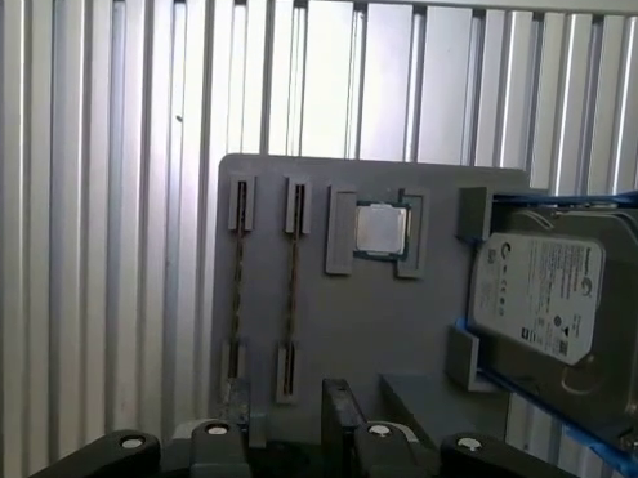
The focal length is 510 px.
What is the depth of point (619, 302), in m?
0.209
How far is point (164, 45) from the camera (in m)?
0.334
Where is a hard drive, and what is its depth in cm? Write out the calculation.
Location: (561, 300)
Opposite edges: (565, 206), (565, 419)
Size in pixels = 419 - 206 = 213 px
True size ≈ 10.2 cm
Depth = focal length * true size / size in pixels = 510 * 10.2 / 213 = 24.4 cm
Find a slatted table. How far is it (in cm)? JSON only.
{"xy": [94, 262], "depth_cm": 34.6}
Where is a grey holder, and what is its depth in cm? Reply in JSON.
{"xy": [352, 326], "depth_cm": 34.3}
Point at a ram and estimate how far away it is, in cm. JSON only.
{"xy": [290, 285], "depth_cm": 33.8}
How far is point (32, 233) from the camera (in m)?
0.344
